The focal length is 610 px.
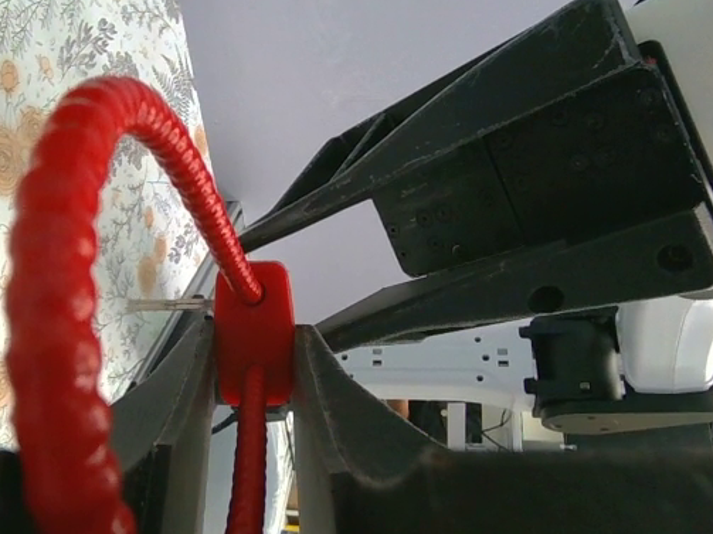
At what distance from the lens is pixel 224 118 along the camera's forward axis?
2.586 ft

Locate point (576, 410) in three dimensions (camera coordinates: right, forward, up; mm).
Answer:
(165, 500, -110)

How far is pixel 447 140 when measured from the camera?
0.172 m

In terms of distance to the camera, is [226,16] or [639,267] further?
[226,16]

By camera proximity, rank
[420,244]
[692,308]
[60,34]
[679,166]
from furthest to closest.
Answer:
[60,34]
[692,308]
[420,244]
[679,166]

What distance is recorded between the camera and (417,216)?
0.218m

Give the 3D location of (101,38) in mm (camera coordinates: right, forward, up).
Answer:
(-214, 479, 192)

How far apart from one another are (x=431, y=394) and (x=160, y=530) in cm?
47.5

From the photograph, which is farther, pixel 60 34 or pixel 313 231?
pixel 313 231

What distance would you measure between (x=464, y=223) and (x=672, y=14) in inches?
3.13

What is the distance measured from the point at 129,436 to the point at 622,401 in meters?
0.482

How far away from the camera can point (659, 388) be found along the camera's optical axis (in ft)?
1.570

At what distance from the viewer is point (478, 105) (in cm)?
17.3

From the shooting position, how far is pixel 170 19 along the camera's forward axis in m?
0.628

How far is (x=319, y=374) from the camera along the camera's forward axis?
105 millimetres

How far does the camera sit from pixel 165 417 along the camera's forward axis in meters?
0.083

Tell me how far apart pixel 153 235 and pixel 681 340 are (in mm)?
438

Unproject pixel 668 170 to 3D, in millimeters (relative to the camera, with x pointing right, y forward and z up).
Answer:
(80, 172, 25)

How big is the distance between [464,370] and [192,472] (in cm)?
44.5

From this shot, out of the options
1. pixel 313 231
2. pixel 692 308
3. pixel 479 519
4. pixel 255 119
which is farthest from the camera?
pixel 313 231

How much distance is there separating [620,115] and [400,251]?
0.087 m

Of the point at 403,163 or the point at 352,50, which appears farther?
the point at 352,50

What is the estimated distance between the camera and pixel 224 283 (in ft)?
0.454
